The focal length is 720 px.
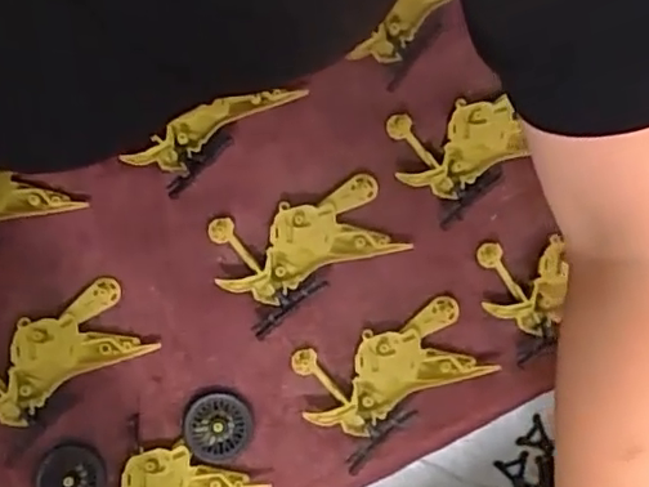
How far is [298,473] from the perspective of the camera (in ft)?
1.31

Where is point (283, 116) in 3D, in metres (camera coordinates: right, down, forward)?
(-0.023, -0.073, 0.415)

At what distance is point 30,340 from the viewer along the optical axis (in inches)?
15.26

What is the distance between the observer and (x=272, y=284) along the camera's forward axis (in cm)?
40.0

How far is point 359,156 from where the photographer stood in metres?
0.42

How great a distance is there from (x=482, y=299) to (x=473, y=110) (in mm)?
109

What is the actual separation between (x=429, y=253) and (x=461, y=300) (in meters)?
0.03

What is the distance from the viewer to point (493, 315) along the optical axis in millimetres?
406

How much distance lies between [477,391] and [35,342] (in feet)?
0.81

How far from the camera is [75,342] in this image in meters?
0.39

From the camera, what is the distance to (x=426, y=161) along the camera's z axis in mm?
416

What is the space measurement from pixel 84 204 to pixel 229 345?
0.377 feet

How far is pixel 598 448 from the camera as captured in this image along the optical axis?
0.843 ft

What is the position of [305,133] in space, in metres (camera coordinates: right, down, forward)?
(-0.011, -0.064, 0.416)

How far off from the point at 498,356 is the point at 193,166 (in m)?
0.20

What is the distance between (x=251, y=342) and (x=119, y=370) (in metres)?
0.07

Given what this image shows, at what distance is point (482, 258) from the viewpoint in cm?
41.5

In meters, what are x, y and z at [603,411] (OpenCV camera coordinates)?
(0.097, 0.058, 0.253)
